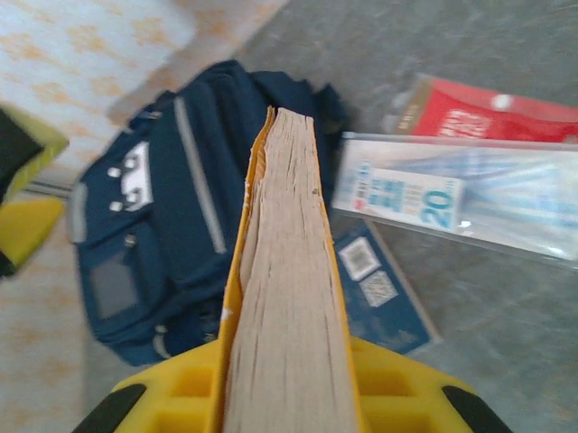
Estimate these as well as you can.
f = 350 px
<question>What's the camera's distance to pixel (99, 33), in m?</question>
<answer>About 0.53 m from the camera.</answer>
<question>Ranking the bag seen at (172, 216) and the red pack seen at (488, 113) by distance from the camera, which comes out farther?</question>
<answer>It's the bag.</answer>
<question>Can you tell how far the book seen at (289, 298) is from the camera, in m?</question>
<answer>Maybe 0.07 m.</answer>
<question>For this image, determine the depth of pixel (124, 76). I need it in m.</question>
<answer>Its depth is about 0.60 m.</answer>
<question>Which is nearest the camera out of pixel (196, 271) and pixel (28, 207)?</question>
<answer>It looks like pixel (28, 207) is nearer.</answer>
